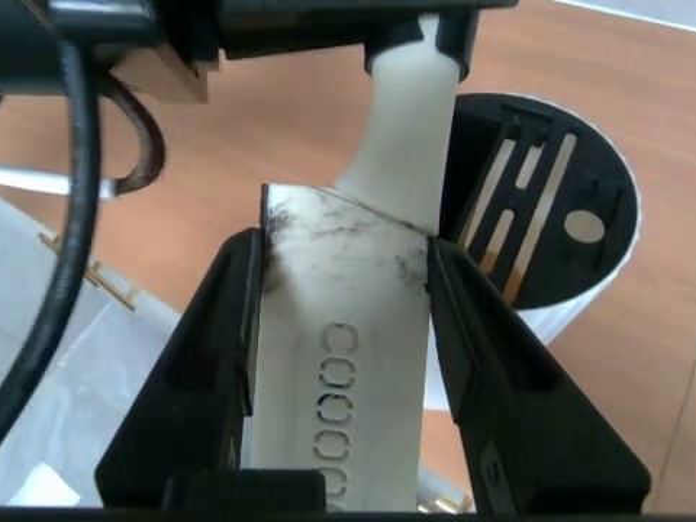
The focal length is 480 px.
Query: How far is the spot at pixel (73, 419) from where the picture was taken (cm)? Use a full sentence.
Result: From the viewpoint of this photo, the spot at pixel (73, 419) is 133.1 centimeters away.
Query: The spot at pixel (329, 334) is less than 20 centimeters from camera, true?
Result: Yes.
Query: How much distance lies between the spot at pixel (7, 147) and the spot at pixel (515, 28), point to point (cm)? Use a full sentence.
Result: Taking depth into account, the spot at pixel (7, 147) and the spot at pixel (515, 28) are 73.5 centimeters apart.
